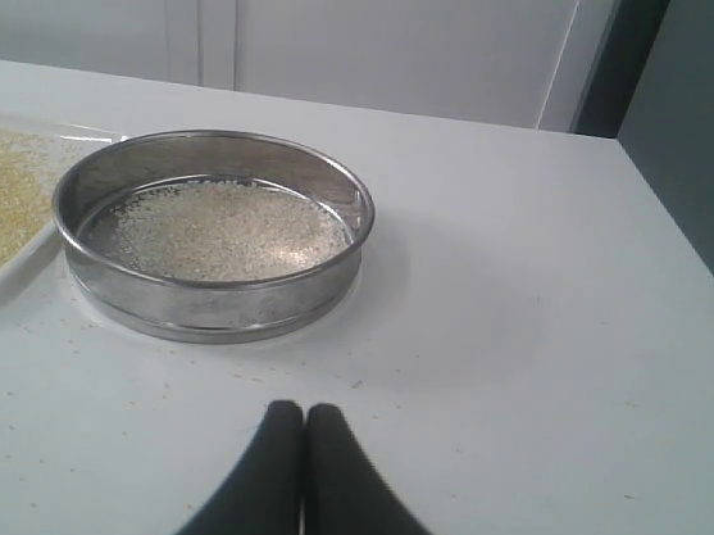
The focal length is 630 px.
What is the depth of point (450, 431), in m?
0.334
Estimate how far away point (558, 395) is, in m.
0.363
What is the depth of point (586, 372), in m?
0.380
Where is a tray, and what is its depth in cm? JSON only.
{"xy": [66, 144], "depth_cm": 55.4}
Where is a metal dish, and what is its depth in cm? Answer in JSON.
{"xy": [191, 311], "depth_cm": 35.0}
